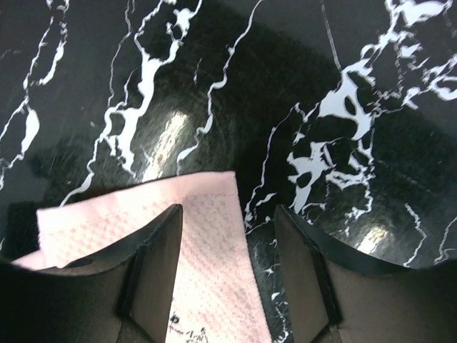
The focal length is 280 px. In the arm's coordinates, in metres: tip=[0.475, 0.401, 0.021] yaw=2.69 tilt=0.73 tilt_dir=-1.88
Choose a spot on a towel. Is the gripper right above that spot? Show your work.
Towel: at (216, 305)
Where the gripper would land: (229, 208)
Offset right in the picture ≈ -0.008 m
Offset up in the picture ≈ -0.061 m
Picture right, in the arm's axes = (cos(yaw), sin(yaw)) = (cos(2.69), sin(2.69)) = (-0.900, 0.436)
Picture up, in the arm's axes = (-sin(yaw), cos(yaw)) = (-0.436, -0.900)
Move = offset right * picture right + offset up * picture up = -0.008 * (-0.900, 0.436) + (-0.061) * (-0.436, -0.900) = (0.034, 0.051) m
Target = tip + move = (0.475, 0.401) + (0.034, 0.051) = (0.509, 0.452) m
Distance to move = sqrt(0.034^2 + 0.051^2) = 0.061 m
Lined up (within 0.02 m)? 0.061 >= 0.02, so no
